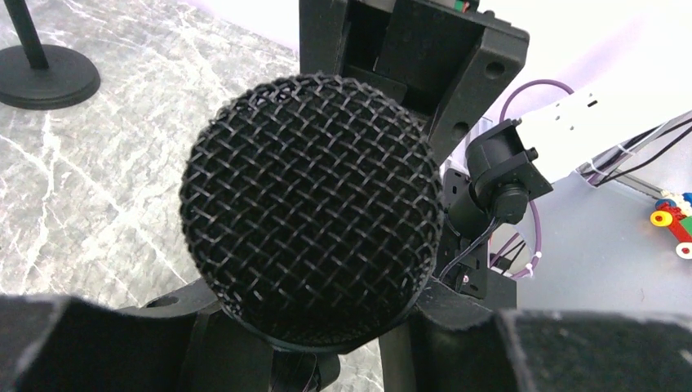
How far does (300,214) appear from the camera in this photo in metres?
0.065

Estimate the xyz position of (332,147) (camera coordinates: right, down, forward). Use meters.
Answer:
(-0.002, -0.010, 0.067)

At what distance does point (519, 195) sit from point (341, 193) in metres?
0.339

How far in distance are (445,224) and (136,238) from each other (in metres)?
0.351

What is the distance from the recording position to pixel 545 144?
1.106ft

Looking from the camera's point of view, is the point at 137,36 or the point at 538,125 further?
the point at 137,36

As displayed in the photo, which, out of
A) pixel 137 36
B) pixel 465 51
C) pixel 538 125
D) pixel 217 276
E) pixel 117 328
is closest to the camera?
pixel 117 328

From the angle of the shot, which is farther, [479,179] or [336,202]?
[479,179]

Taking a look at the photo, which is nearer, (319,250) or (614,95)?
(319,250)

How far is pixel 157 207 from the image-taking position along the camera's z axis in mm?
366

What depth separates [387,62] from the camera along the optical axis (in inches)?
7.05

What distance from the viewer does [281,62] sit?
0.593 meters

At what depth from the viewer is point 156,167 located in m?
0.395

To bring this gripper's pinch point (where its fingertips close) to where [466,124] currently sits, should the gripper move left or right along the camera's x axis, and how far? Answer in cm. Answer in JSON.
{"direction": "right", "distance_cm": 6.7}

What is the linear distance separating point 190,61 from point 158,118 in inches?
5.25

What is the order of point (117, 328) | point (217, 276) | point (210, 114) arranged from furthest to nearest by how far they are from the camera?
point (210, 114) > point (217, 276) > point (117, 328)

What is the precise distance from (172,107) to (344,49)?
37.3 cm

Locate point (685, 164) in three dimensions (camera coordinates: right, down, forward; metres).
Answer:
(0.645, -0.064, 0.660)

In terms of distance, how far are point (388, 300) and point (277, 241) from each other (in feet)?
0.077

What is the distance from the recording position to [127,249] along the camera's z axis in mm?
331

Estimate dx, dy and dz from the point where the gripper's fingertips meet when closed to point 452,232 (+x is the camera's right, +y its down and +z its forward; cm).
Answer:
(14.3, 2.6, 30.0)

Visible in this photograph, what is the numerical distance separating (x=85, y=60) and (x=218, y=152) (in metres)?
0.515

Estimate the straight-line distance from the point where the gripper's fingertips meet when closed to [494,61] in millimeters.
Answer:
104

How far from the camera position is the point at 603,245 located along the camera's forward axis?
1.781 ft

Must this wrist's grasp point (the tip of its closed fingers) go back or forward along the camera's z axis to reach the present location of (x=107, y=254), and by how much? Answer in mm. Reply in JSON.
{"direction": "forward", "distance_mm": 174}

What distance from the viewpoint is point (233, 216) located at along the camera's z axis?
6.5 cm

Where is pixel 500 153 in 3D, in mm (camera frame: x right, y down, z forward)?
(164, -47, 369)
